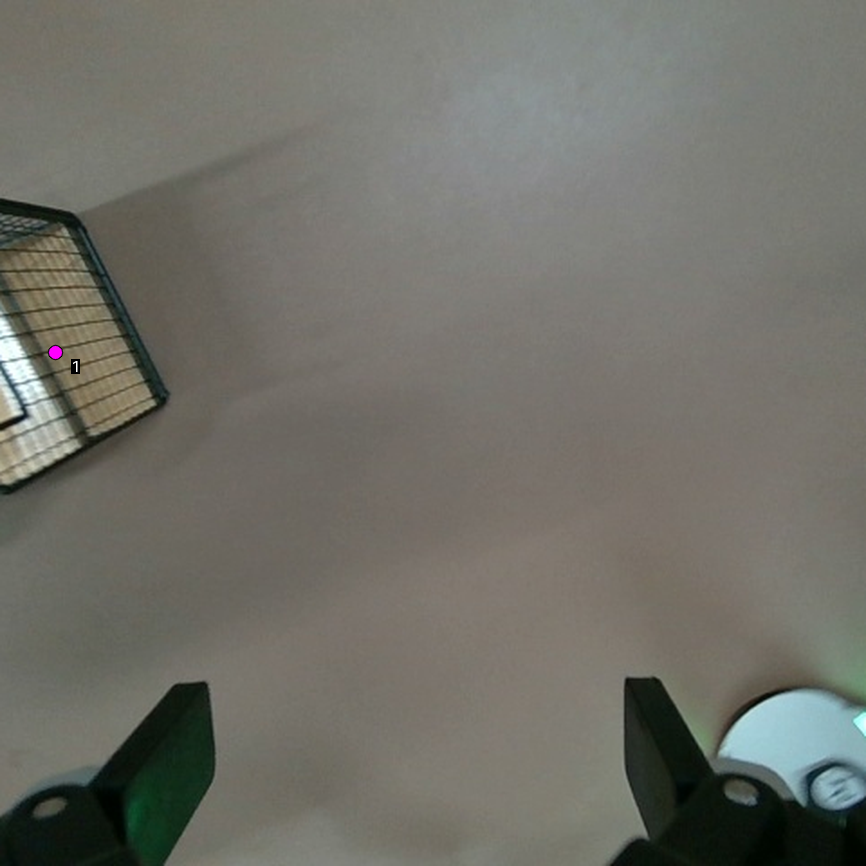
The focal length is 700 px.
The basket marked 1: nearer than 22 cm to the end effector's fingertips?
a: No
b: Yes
a
